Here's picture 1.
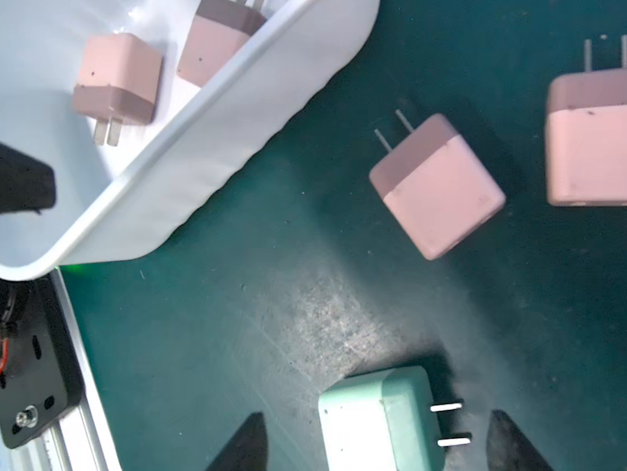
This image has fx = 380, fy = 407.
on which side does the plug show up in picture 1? Right
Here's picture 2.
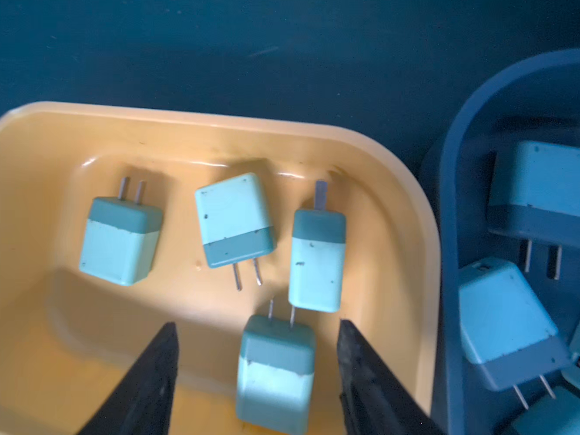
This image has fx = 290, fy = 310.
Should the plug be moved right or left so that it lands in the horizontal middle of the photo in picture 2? Right
